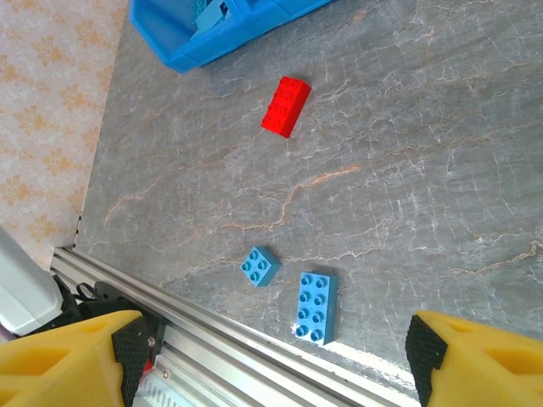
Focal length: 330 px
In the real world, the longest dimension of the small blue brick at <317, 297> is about 63 mm.
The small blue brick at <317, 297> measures 36 mm across.
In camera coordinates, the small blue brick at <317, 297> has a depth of 308 mm.
